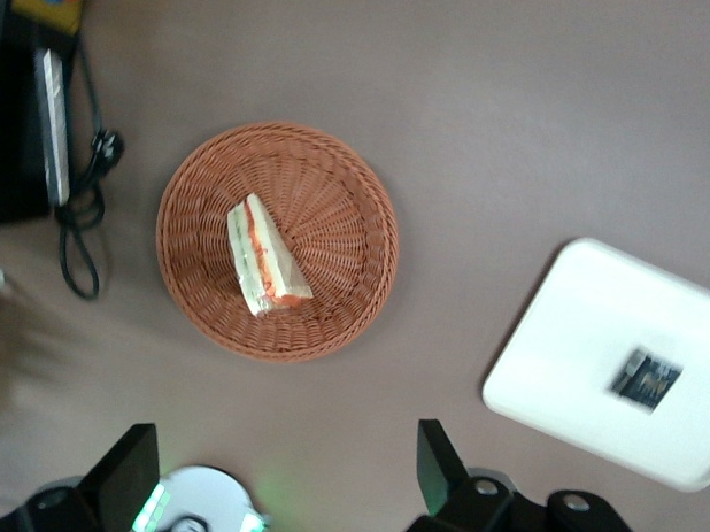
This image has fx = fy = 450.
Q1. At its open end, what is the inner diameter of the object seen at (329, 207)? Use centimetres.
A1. 28 cm.

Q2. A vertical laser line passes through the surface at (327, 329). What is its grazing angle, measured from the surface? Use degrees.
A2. 33°.

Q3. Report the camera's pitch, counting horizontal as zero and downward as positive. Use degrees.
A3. 76°.

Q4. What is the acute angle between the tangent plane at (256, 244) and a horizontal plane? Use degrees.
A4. 39°.

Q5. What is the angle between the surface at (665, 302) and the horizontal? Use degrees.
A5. 0°.

